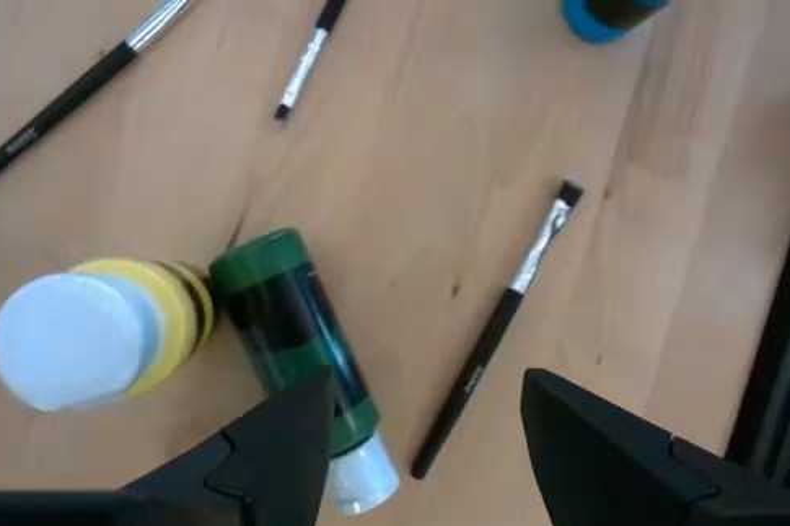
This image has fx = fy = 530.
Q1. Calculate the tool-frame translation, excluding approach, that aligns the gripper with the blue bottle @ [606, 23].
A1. right by 3.0 inches, up by 3.4 inches

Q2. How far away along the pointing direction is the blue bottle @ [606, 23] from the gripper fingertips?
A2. ~5.0 inches

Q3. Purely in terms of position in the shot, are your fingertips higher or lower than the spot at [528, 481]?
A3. higher

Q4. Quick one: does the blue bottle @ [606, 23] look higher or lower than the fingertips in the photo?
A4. higher

